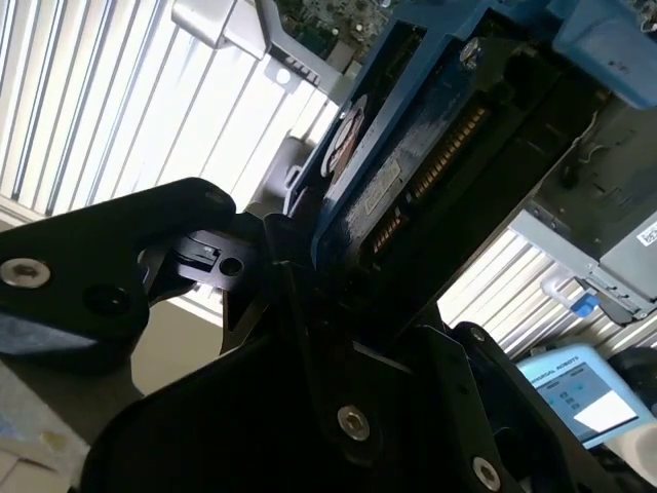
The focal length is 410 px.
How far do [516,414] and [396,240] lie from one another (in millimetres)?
50

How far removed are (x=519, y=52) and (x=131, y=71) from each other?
437 mm

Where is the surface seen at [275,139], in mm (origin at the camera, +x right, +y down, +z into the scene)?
(-58, -121, 440)

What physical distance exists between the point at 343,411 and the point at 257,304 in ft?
0.126

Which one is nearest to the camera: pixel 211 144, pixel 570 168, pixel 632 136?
pixel 632 136

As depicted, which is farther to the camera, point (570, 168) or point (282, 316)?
point (570, 168)

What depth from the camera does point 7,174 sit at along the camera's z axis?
47.8 cm

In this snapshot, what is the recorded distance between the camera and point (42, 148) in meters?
0.459

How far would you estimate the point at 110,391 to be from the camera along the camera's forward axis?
0.061m

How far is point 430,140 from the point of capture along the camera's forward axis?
0.087m

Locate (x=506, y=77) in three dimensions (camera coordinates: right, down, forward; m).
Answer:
(0.033, -0.032, 0.075)

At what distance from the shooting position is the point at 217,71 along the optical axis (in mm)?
408

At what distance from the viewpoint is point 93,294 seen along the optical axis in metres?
0.066

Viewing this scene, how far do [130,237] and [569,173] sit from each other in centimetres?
41.3

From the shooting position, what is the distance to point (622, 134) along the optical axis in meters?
0.353

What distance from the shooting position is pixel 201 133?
17.32 inches

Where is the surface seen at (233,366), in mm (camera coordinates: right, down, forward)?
(-17, 20, 71)

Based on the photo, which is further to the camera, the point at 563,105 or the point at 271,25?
the point at 271,25

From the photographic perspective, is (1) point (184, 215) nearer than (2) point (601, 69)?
No

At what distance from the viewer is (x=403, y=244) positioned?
0.091 m

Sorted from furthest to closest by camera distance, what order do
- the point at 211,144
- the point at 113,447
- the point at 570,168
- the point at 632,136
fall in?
the point at 211,144, the point at 570,168, the point at 632,136, the point at 113,447
